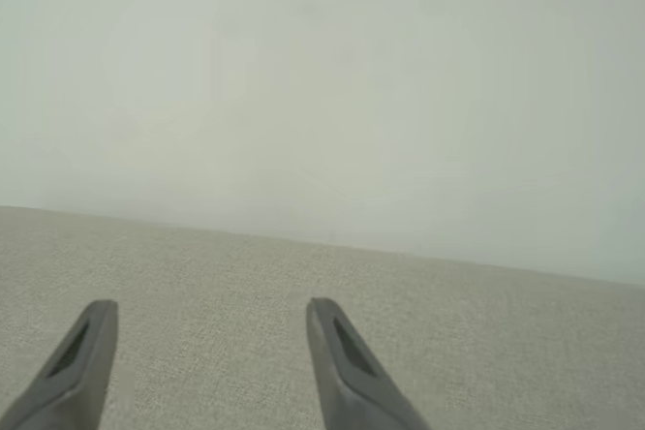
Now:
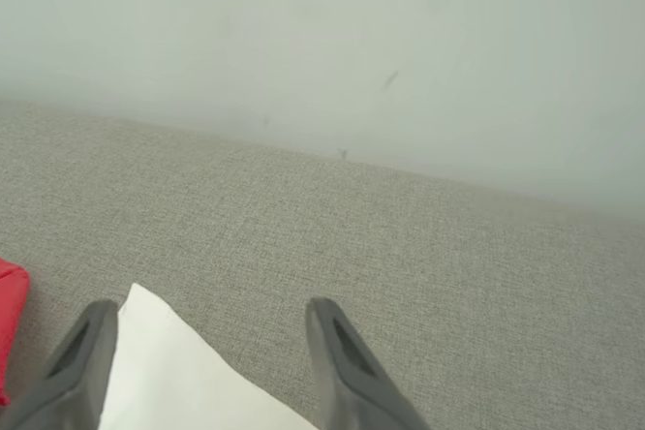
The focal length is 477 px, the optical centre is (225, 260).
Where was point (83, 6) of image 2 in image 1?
[178, 148]
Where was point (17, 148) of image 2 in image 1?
[138, 249]
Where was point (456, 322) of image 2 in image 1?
[544, 366]
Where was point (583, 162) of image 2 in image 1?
[626, 252]
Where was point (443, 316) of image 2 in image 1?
[530, 361]
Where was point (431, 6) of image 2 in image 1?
[470, 132]
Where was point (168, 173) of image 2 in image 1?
[268, 264]
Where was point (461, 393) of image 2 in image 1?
[561, 419]
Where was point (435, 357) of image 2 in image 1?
[531, 392]
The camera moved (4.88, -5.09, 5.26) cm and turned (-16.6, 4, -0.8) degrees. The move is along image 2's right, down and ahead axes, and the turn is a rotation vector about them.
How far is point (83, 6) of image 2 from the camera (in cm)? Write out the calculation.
In image 1: (178, 148)
Lens distortion: small
With the camera's turn undone = (178, 148) rotated by (16.6, -4, 0.8) degrees = (139, -17)
Parallax in x = 139 - 83 = 56 px
Pixels from centre = 139 - 225 = -86 px
Depth = (focal length * move right - pixels from centre * move ahead) / parallax = (477 * 4.88 - (-86) * 5.26) / 56 = (2327.76 - (-452.36)) / 56 = 2780.12 / 56 = 49.6 cm
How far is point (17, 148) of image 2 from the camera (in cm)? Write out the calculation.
In image 1: (138, 249)
Lens distortion: small
With the camera's turn undone = (138, 249) rotated by (16.6, -4, 0.8) degrees = (99, 103)
Parallax in x = 99 - 17 = 82 px
Pixels from centre = 99 - 225 = -126 px
Depth = (focal length * move right - pixels from centre * move ahead) / parallax = (477 * 4.88 - (-126) * 5.26) / 82 = (2327.76 - (-662.76)) / 82 = 2990.52 / 82 = 36.5 cm
